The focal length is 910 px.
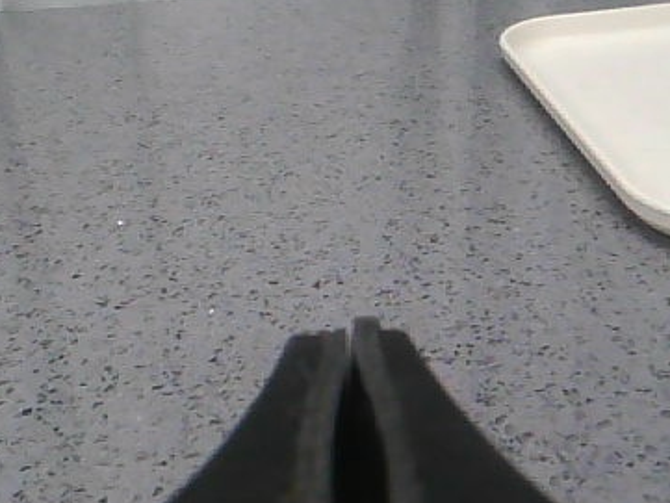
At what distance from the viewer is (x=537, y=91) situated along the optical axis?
0.371m

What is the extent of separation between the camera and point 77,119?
41.2cm

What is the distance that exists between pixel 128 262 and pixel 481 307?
115 mm

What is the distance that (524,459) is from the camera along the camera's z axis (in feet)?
0.686

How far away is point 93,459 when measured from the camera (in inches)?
8.66

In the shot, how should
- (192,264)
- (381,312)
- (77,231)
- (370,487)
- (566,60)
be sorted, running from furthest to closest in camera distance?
(566,60) > (77,231) > (192,264) > (381,312) > (370,487)

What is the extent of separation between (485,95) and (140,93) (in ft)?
0.541

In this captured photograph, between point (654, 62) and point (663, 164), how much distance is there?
0.356 feet

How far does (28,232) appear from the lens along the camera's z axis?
32.0 cm

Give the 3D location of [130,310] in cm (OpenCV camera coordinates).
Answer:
(-6.0, 1.7, 27.3)

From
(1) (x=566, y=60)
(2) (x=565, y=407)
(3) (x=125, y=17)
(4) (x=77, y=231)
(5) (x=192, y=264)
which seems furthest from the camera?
(3) (x=125, y=17)

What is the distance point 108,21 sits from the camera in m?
0.547

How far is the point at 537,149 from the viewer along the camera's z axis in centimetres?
34.9

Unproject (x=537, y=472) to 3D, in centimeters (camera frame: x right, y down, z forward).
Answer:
(4.5, 4.8, 20.5)

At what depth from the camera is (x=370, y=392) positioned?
0.101m

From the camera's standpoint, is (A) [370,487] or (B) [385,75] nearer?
(A) [370,487]

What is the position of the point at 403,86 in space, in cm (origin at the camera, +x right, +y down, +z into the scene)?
(3.2, -7.7, 41.9)

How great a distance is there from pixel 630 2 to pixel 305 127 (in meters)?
0.236

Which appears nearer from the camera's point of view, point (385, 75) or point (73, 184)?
point (73, 184)

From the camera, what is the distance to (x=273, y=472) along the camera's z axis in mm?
83

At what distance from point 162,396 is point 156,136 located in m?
0.176

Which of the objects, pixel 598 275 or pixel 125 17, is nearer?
pixel 598 275

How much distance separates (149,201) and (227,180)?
0.099ft
